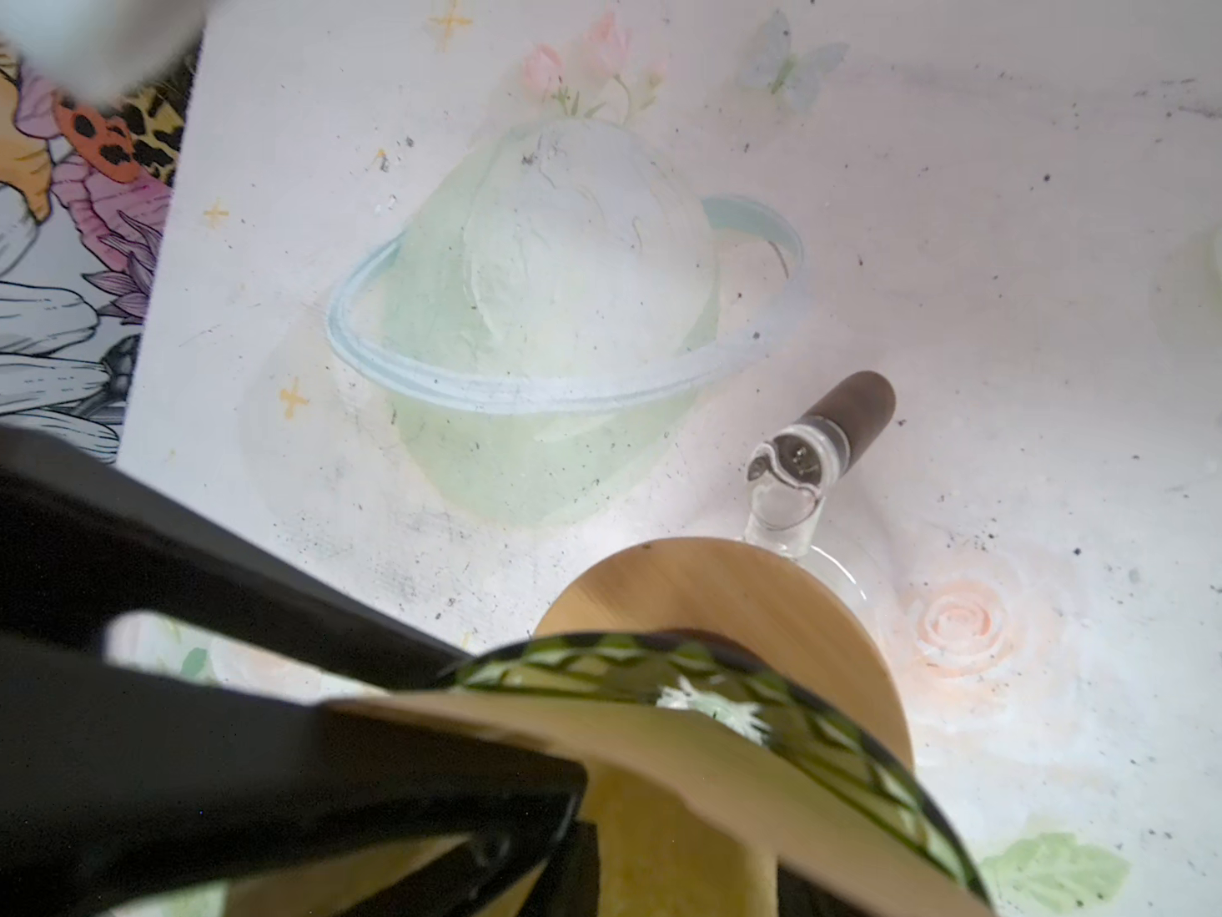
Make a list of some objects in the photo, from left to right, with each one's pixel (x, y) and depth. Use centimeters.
- round wooden lid: [759, 601], 12.7 cm
- glass pipe: [792, 474], 13.9 cm

